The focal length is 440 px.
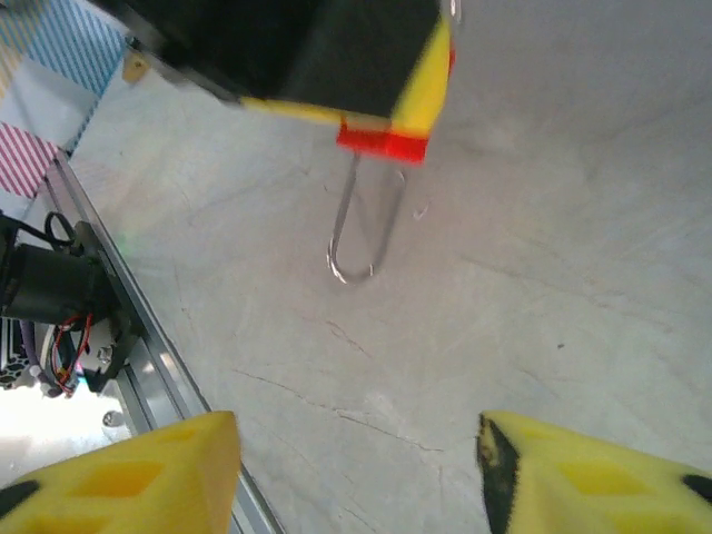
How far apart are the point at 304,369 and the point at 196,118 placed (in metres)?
0.257

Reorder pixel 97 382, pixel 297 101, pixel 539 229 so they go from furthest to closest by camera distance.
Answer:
pixel 97 382 > pixel 539 229 > pixel 297 101

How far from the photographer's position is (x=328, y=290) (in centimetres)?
23.0

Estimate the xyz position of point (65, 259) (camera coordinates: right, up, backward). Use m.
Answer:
(-0.241, 0.007, -0.365)

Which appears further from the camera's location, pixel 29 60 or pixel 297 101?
pixel 29 60

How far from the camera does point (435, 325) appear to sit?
0.188 meters

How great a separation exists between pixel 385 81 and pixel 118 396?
31.2 centimetres

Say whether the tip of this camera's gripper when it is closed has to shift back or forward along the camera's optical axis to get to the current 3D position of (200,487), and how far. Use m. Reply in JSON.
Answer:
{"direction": "back", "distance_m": 0.018}

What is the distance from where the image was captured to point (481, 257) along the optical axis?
7.21 inches

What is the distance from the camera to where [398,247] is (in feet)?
0.690

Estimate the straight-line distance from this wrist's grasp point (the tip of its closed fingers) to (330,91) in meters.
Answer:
0.087

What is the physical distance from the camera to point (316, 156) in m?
0.264

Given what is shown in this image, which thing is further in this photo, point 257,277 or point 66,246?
point 66,246

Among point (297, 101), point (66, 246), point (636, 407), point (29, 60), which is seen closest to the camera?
point (297, 101)

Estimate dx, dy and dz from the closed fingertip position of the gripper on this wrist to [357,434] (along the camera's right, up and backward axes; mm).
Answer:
(2, -40, -104)

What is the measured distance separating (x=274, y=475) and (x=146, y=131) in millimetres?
359

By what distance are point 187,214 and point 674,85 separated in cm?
30.5

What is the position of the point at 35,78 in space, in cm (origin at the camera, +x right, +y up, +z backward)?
(-39.8, 24.0, -54.6)

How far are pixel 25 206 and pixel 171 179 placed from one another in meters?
0.389

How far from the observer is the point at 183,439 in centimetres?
7.7

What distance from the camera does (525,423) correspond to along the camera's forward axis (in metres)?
0.083

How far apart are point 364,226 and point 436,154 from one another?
50mm

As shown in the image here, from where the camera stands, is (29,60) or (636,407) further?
(29,60)

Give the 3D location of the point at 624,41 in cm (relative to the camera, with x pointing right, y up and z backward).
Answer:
(10.8, 8.9, -17.0)

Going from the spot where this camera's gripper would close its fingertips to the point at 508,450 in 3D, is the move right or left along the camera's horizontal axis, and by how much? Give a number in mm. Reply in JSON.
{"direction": "right", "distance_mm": 27}

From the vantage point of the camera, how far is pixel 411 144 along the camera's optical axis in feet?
0.547

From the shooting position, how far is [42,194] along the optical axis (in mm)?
587
